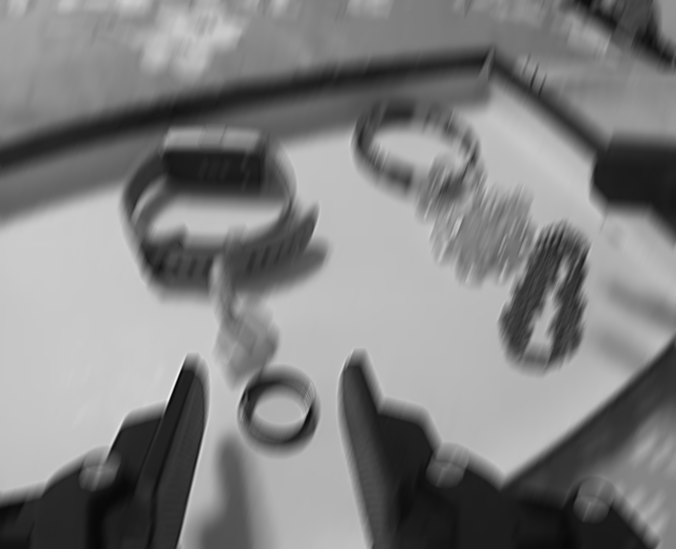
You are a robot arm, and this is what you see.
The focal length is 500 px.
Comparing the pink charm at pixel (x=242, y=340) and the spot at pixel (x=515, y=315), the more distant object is the spot at pixel (x=515, y=315).
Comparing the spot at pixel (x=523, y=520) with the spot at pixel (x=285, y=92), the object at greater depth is the spot at pixel (x=285, y=92).
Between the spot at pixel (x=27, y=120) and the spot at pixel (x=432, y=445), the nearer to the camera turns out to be the spot at pixel (x=432, y=445).
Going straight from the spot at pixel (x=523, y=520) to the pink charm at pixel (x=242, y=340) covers 0.101 metres.
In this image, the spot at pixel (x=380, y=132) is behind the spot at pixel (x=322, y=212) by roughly 0.041 metres.
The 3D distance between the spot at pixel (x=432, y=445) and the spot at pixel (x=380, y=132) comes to 0.185 metres.
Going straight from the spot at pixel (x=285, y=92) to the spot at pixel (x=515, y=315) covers 0.141 metres.
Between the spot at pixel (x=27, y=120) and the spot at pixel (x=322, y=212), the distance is 0.276 metres.
